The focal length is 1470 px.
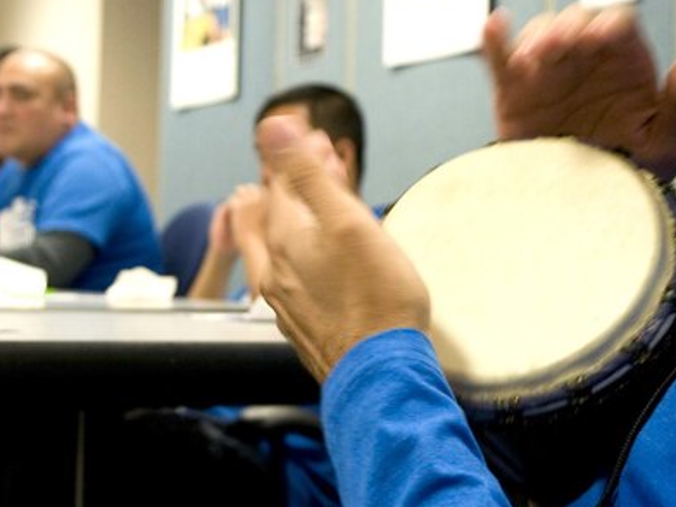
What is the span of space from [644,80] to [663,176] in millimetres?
82

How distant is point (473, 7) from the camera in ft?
13.9

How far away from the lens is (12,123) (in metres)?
3.87

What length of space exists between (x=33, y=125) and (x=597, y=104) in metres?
2.90

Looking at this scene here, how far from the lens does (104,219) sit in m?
3.51

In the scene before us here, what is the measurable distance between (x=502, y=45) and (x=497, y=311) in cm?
28

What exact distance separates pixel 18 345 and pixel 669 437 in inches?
30.3

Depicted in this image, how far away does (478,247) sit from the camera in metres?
0.97

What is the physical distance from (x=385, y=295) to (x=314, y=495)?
114 centimetres

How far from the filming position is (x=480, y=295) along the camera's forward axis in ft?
3.06

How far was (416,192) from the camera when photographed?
1049mm

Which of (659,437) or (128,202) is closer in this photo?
(659,437)

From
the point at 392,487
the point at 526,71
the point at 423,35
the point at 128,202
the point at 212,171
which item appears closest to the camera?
the point at 392,487

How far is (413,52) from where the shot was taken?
14.7 ft

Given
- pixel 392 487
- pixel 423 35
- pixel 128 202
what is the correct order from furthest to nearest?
pixel 423 35 → pixel 128 202 → pixel 392 487

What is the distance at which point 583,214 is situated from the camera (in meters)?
0.97

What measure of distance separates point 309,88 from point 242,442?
60.3 inches

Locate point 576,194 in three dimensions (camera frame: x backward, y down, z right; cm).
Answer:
(-98, -4, 16)

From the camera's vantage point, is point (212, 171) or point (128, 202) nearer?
point (128, 202)

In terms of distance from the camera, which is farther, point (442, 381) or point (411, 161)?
point (411, 161)

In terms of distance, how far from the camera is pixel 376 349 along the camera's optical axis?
78 cm

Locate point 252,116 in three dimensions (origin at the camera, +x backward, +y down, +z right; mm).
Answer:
(-5503, -515, -319)

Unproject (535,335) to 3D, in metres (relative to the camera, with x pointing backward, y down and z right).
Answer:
(-0.90, 0.05, 0.12)
